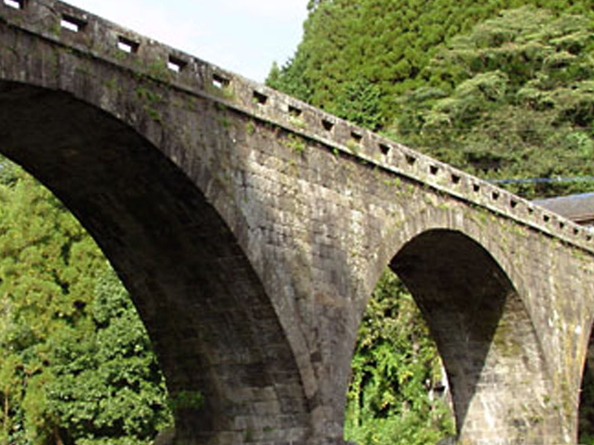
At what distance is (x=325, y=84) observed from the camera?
5368cm

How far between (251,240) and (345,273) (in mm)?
2351

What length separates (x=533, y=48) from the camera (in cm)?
4696

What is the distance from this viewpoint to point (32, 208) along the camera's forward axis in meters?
37.2

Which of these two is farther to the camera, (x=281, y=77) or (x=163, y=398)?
(x=281, y=77)

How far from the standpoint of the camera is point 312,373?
55.6 ft

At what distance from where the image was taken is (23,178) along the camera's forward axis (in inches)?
1718

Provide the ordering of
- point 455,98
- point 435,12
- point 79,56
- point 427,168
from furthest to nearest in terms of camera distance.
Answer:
point 435,12, point 455,98, point 427,168, point 79,56

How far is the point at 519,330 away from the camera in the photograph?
24415 millimetres

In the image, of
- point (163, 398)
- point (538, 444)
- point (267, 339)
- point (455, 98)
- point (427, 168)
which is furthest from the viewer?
point (455, 98)

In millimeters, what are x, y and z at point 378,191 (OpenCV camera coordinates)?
(1347, -516, 19096)

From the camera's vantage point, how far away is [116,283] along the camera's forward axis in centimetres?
3344

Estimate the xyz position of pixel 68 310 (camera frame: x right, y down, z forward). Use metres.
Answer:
(-7.31, 2.82, 35.60)

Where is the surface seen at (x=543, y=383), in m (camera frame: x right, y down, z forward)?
(5.24, 3.44, 24.71)

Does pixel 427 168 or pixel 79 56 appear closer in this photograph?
pixel 79 56

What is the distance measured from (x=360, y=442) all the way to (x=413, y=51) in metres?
26.3

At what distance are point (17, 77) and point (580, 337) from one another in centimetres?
1745

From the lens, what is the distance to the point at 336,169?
1817 cm

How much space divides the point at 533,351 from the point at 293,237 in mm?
9509

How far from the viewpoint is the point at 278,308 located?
1645 centimetres

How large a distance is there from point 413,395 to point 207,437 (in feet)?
50.0

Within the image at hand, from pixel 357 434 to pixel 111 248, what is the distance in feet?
53.0
